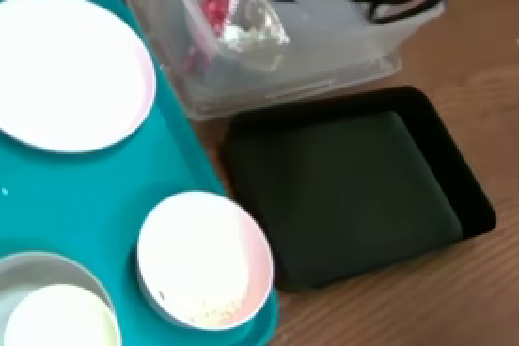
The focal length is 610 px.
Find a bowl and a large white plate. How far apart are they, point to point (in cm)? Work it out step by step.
Bowl: pixel (205, 264), depth ≈ 53.7 cm
Large white plate: pixel (59, 79), depth ≈ 59.9 cm
Offset across the image ≈ 22.0 cm
Depth offset = 59.9 − 53.7 = 6.2 cm
Distance = √(offset across the image² + depth offset²) = √(22.0² + 6.2²) = 22.9 cm
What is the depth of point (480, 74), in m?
0.821
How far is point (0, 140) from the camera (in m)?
0.554
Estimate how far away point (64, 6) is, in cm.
62.4
